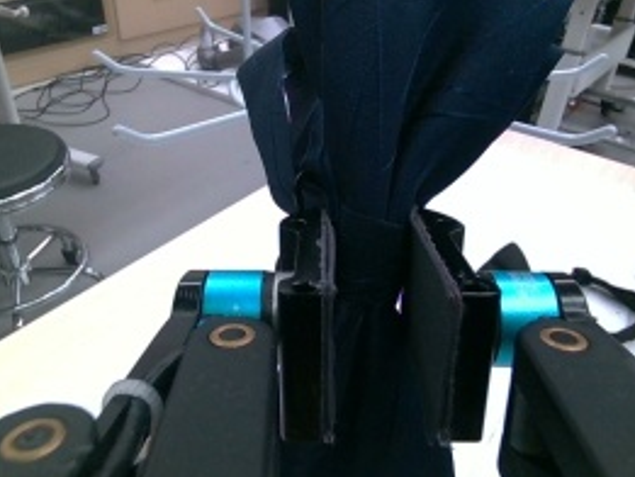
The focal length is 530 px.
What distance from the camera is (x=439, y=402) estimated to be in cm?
8.1

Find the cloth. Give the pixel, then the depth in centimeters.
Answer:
(409, 83), 9.3 centimeters

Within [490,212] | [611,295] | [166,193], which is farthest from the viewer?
[166,193]

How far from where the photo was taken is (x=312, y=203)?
10.5 cm

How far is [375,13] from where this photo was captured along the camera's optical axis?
90 millimetres

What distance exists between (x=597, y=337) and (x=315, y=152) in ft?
0.183

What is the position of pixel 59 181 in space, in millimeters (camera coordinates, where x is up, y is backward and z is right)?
(110, -1006, -494)

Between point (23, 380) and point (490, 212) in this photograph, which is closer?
point (23, 380)

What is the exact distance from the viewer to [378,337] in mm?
97

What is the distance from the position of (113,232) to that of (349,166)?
1540 mm

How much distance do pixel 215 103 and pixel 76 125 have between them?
22.48 inches

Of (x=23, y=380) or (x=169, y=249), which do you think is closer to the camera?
(x=23, y=380)

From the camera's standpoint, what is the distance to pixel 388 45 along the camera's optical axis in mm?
91

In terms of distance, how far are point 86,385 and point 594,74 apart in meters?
2.305

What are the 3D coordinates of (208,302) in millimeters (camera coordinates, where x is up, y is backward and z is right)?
(-10, -83, -17)

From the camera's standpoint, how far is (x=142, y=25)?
2.633 metres

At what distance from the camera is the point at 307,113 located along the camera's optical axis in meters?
0.104

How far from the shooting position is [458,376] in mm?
78
